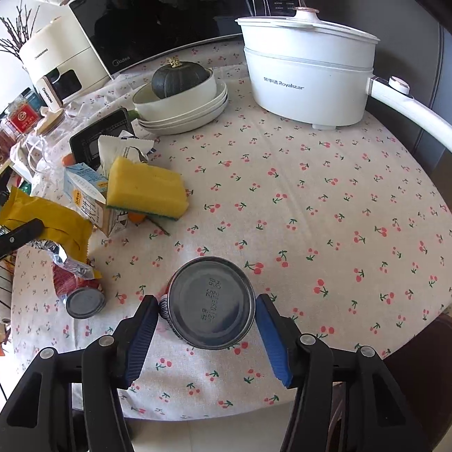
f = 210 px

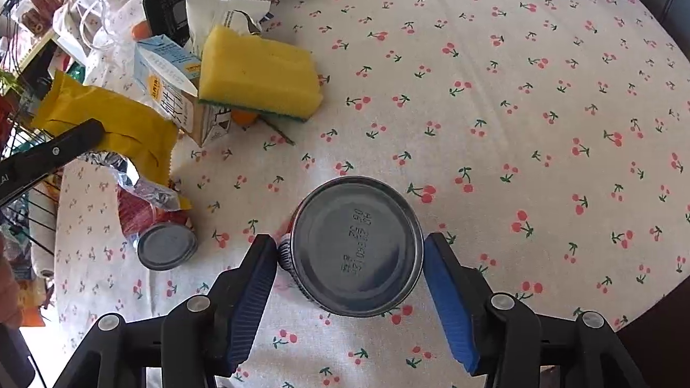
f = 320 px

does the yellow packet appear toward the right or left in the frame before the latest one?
Left.
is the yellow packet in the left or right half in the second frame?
Left.
